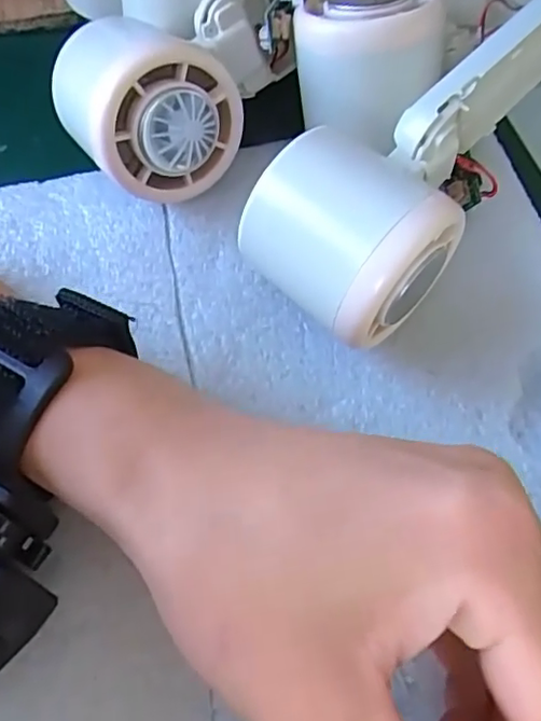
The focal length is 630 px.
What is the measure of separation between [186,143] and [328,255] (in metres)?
0.10

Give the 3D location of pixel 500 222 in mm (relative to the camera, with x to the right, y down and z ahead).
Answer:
(90, -54, 243)

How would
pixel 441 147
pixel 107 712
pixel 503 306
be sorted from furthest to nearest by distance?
1. pixel 503 306
2. pixel 441 147
3. pixel 107 712

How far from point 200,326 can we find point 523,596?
0.14 meters

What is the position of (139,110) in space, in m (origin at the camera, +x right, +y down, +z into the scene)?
(-0.044, -0.084, 0.212)

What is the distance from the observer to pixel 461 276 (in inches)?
9.20

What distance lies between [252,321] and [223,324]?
1.0cm

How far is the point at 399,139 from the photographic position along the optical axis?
0.682 feet

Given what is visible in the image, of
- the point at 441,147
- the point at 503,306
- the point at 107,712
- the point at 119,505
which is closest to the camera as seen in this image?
the point at 119,505

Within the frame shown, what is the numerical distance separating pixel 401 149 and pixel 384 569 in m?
0.14

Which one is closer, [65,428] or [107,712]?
[65,428]

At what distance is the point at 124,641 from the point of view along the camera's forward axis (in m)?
0.18

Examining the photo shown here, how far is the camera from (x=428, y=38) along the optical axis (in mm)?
213

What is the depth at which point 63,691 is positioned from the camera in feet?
0.58

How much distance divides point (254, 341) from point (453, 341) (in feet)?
0.23

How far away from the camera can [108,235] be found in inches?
9.45

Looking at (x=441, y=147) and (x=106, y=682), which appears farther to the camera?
(x=441, y=147)

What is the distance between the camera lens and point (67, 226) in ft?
0.79

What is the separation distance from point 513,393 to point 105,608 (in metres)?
0.15

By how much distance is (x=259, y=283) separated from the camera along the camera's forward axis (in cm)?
23.2

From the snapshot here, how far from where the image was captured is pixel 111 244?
0.24 metres

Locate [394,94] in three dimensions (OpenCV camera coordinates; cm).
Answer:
(4.2, -9.0, 20.9)
